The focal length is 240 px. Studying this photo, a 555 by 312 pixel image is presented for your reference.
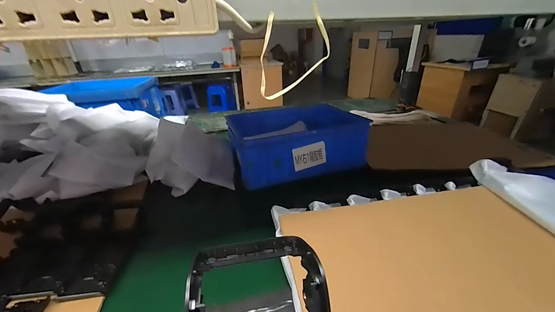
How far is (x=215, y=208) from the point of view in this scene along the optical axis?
2.377 feet

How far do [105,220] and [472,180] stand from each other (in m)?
0.900

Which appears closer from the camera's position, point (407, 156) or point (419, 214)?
point (419, 214)

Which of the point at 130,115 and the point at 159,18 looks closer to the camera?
the point at 159,18

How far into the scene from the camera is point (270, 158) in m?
0.632

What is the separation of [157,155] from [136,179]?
4.09 inches

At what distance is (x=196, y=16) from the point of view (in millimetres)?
187

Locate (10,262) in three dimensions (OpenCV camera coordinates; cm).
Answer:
(-52.2, 20.8, 46.7)

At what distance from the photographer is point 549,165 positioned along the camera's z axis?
775mm

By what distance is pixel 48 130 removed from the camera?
84.1cm

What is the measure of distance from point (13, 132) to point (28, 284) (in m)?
0.729

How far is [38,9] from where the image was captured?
0.162m

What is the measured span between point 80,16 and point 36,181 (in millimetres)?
700

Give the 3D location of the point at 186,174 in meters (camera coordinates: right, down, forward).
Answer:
(-0.254, 0.052, 0.665)

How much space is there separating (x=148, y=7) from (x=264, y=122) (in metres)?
0.740

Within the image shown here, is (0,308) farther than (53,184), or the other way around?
(53,184)

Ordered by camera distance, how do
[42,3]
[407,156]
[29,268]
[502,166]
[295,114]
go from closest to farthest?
[42,3], [29,268], [502,166], [407,156], [295,114]

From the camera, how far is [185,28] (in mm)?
189

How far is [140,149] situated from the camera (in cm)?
88.1

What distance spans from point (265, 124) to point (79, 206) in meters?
0.607

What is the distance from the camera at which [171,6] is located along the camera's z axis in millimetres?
180

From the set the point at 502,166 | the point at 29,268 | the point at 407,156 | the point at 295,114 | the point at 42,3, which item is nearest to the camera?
the point at 42,3

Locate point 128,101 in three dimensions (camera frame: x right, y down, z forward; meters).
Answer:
(-1.001, -0.364, 1.601)
